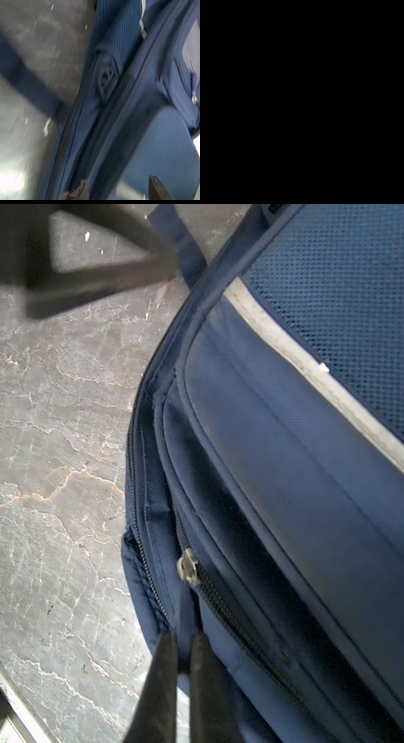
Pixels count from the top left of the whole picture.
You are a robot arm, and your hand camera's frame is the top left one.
Robot, is the bag strap near column 2, row 57 under 40 cm from your finger tips?
a: Yes b: No
a

